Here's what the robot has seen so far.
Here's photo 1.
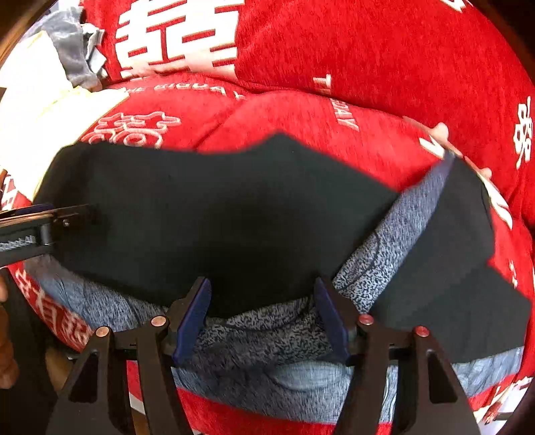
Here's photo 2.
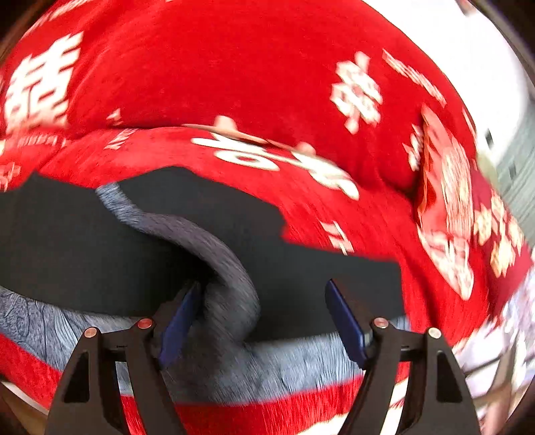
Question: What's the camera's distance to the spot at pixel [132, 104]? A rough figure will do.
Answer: Its depth is about 31 centimeters.

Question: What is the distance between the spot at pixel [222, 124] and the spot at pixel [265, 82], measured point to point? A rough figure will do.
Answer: Estimated: 13 centimeters.

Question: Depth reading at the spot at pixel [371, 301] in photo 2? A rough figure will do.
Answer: 20 centimeters.

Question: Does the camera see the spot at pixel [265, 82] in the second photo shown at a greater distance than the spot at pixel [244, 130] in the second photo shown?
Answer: no

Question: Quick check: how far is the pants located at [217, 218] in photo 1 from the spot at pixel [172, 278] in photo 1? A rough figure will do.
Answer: My estimate is 5 centimeters.

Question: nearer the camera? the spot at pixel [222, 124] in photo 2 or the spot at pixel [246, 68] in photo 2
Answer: The spot at pixel [246, 68] in photo 2 is closer to the camera.

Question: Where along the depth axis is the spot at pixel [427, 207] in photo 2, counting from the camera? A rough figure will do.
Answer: Its depth is about 44 centimeters.

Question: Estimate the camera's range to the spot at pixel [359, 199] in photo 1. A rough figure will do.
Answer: Somewhere near 14 centimeters.

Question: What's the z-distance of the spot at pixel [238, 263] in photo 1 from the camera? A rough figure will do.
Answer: About 13 centimeters from the camera.

